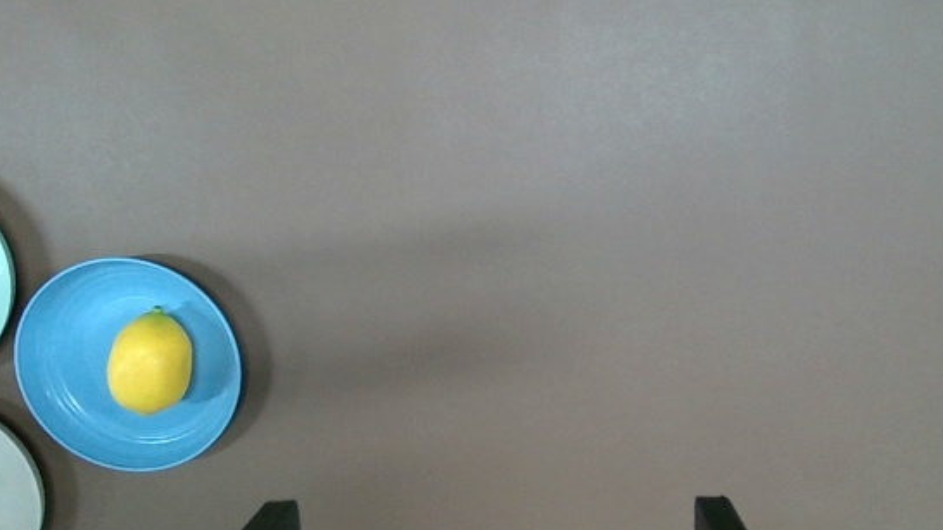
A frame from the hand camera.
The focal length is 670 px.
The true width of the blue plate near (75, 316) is 19.7 cm.
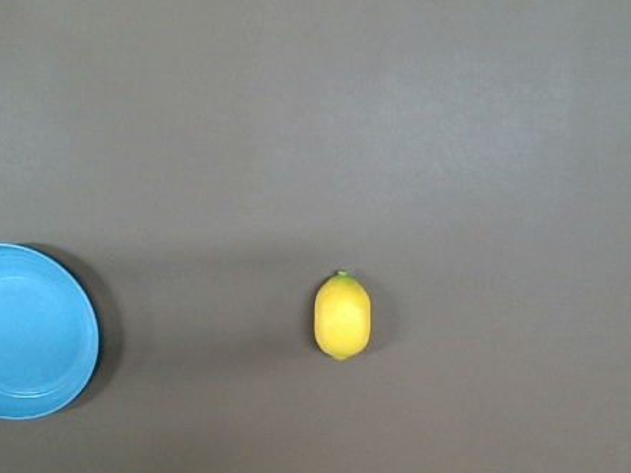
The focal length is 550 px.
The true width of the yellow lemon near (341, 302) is 5.5 cm.
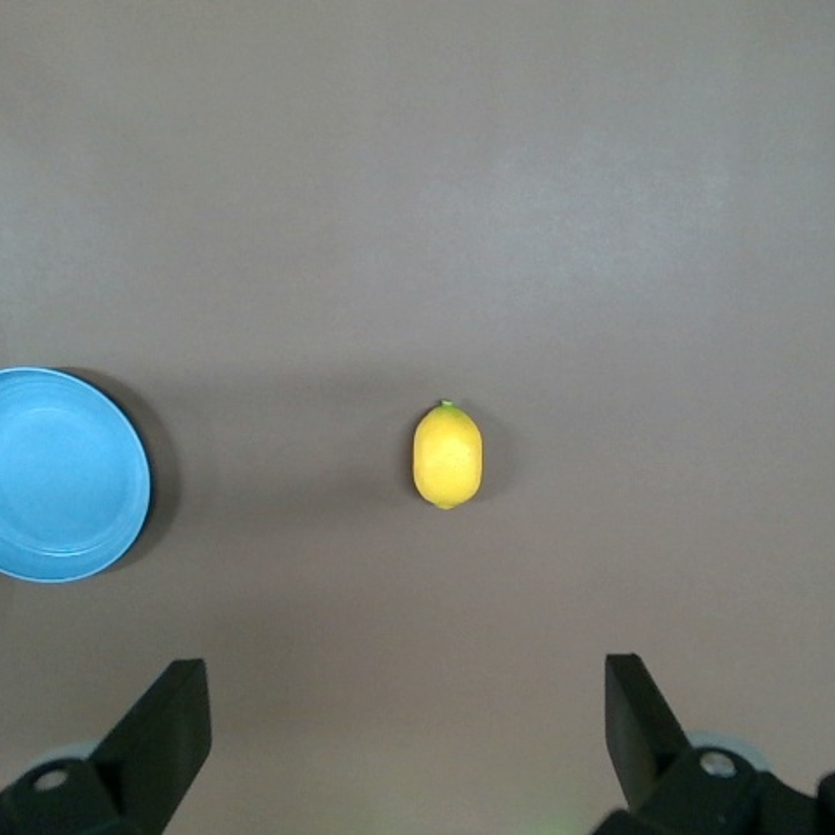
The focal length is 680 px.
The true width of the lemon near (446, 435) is 5.5 cm.
